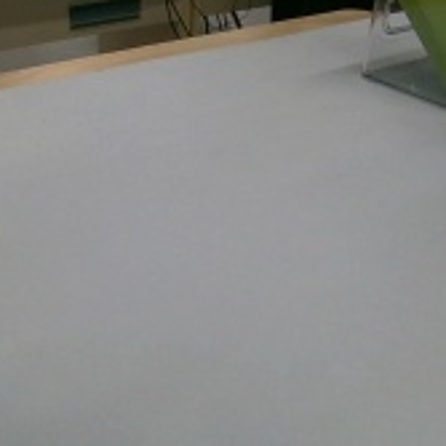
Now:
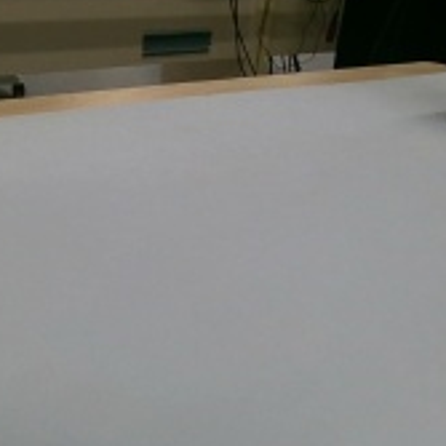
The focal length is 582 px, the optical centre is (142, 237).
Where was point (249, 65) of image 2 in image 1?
[183, 27]
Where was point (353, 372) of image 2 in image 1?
[225, 405]
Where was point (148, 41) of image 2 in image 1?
[75, 12]
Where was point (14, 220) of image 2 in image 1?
out of view
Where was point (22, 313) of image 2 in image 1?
out of view
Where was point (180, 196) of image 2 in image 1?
[49, 196]
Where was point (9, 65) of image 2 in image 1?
out of view
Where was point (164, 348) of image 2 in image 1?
out of view
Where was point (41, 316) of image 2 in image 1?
out of view
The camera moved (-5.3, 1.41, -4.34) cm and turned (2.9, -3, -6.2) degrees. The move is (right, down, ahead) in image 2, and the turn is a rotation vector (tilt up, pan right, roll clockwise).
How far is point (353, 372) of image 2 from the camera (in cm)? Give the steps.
In image 1: (225, 405)
Lens distortion: small
With the camera's turn undone = (225, 405) rotated by (-2.9, 3, 6.2) degrees = (237, 449)
Disparity in x = 237 − 353 = -116 px
Pixels from centre = 237 − 142 = 95 px
Depth = (focal length × move right − pixels from centre × move ahead) / disparity = (582 × (-5.3) − 95 × (-4.34)) / (-116) = (-3084.6 − (-412.3)) / (-116) = -2672.3 / (-116) = 23.0 cm
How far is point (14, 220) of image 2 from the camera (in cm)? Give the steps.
In image 1: out of view, so can't triangulate
Estimated depth ≈ 31.2 cm
